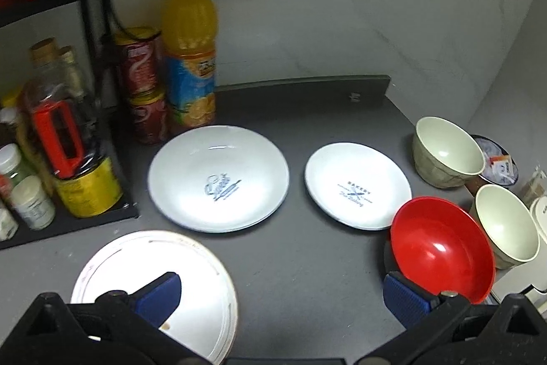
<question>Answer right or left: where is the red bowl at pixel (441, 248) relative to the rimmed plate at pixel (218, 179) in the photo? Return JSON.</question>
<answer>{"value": "right"}</answer>
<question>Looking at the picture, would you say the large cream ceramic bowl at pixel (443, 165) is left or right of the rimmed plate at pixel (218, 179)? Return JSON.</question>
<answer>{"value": "right"}</answer>
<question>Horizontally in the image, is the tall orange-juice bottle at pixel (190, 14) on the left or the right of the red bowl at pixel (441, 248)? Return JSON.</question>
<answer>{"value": "left"}</answer>
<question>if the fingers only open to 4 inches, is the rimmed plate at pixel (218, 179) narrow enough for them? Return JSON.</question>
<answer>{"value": false}</answer>
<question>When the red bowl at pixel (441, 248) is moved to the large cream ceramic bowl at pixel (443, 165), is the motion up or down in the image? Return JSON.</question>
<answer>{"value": "up"}</answer>
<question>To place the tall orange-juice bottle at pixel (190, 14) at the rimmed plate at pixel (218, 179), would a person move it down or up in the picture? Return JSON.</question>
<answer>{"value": "down"}</answer>
